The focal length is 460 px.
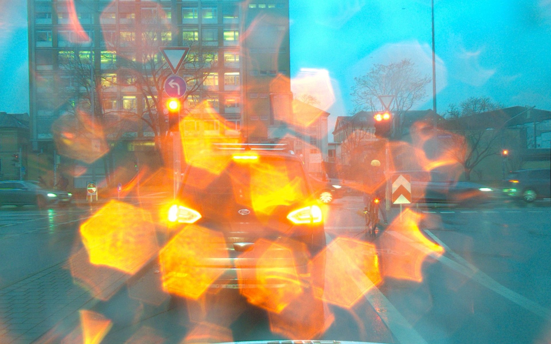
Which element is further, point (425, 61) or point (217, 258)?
point (425, 61)

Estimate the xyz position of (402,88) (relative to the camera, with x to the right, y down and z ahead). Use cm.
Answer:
(405, -255, 1538)

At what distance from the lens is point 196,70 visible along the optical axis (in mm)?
12556

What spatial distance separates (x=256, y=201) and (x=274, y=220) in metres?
0.27

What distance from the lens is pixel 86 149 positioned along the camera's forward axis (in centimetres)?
3000

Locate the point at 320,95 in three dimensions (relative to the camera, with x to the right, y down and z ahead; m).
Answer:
(1.39, -2.42, 15.83)

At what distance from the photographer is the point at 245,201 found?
472 centimetres

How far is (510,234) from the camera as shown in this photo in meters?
11.4

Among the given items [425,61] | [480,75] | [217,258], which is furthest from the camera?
[425,61]

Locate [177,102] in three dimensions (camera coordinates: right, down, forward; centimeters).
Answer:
(-279, -174, 1256)

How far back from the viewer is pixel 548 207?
1607cm

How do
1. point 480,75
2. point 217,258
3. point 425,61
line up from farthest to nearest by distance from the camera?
point 425,61
point 480,75
point 217,258

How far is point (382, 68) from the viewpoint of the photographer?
12548 millimetres

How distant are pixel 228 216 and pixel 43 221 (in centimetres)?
2609

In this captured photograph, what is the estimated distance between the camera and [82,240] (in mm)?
27813

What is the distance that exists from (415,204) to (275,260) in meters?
8.57

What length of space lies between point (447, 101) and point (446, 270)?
566 cm

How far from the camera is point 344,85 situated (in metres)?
15.7

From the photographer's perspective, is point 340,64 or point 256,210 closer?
point 256,210

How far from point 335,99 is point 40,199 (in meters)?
17.9

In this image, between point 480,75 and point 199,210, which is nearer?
point 199,210

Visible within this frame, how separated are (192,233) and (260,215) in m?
0.70

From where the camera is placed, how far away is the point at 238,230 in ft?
15.4
